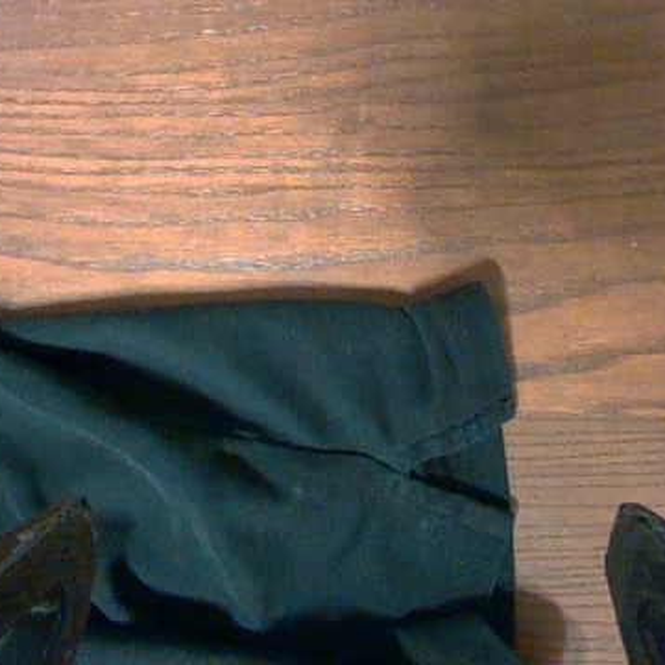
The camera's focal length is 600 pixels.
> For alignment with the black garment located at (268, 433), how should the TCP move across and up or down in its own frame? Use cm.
You'd move 3.2 cm left and 5.8 cm down.
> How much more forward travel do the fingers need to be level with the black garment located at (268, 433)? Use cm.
11.7 cm in the pointing direction.
